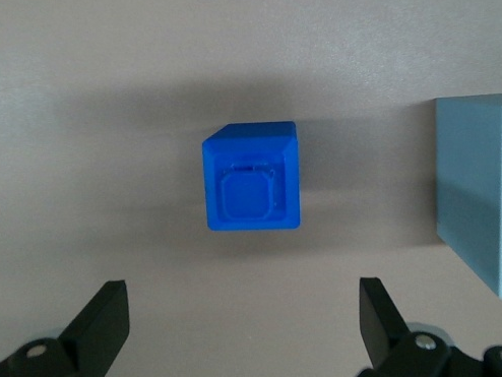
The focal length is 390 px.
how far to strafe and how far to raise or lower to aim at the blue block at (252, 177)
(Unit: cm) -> 0.1 centimetres to the right and 3.4 centimetres up
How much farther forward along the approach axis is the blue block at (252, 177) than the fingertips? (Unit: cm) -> 2.7 centimetres
